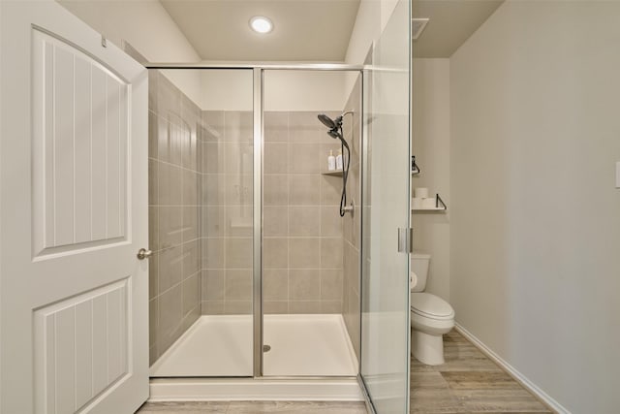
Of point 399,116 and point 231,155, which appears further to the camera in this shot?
point 231,155

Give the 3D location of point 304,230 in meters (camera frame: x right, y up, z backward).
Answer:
(-0.05, -0.23, -2.68)

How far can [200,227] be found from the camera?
1.74 m

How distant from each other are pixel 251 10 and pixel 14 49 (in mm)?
1631

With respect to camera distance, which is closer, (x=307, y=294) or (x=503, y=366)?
(x=503, y=366)

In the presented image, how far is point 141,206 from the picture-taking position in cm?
145

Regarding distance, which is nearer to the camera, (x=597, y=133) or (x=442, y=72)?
(x=597, y=133)

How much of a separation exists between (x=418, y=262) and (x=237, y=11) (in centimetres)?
252

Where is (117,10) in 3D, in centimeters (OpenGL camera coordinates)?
(-108, 110, -149)

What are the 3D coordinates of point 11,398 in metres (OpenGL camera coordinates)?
(-0.99, -0.63, -0.88)

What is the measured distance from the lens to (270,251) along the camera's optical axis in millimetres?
2689

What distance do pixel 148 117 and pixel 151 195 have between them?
0.47m

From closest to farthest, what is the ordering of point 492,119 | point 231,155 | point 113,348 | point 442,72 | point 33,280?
point 33,280 < point 113,348 < point 231,155 < point 492,119 < point 442,72

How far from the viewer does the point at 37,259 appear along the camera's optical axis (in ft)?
3.12

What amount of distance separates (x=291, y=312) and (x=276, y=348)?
0.63 meters

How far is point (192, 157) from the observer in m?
1.70

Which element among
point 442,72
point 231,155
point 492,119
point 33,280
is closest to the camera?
point 33,280

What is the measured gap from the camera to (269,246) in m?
2.69

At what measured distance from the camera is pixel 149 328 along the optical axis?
166 cm

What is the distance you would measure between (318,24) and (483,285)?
2.52 m

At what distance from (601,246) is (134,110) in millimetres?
2463

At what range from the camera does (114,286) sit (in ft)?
4.23

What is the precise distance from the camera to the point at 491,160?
207cm
